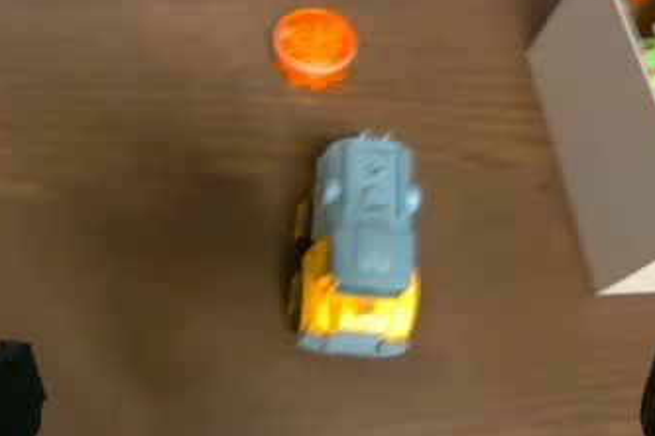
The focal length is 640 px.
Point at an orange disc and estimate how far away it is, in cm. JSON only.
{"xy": [315, 38], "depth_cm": 41.7}
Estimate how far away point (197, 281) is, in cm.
34.7
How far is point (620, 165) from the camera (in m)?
0.359
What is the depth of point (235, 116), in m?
0.403
